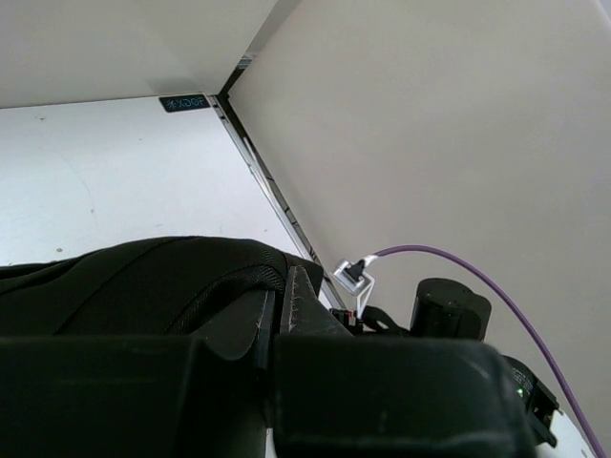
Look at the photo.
| straight-line distance the surface at (94, 225) to the surface at (547, 202) (millimeters) | 652 |
| camera distance the surface at (516, 192) minus the surface at (551, 70) (millimeters) | 73 |
| the surface at (452, 319) to the surface at (516, 192) straight line (millimeters) | 299 |
| measured depth of the surface at (379, 306) (millimeters) | 791 |
| Euclidean distance the surface at (558, 415) to the surface at (551, 70) (millimeters) | 415 |
| camera proximity the surface at (452, 319) vs the surface at (94, 225) | surface at (452, 319) |
| sensor-to-surface at (558, 415) distance (millimeters) | 359 |
| depth of the surface at (547, 202) (millimeters) | 533 |
